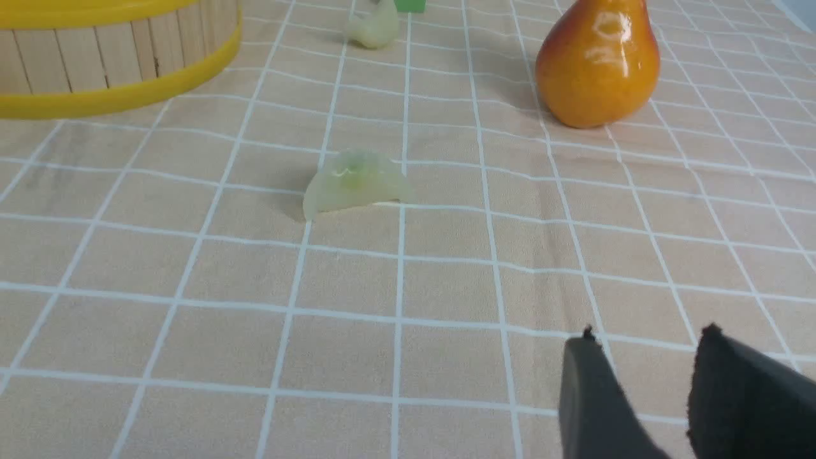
The direct distance between the steamer at (96,58) and the greenish dumpling at (355,182) works out to 6.3 inches.
From the image, the width of the greenish dumpling at (355,182) is estimated at 1.2 inches.
The camera is separated from the pear at (596,60) by 14.8 inches.
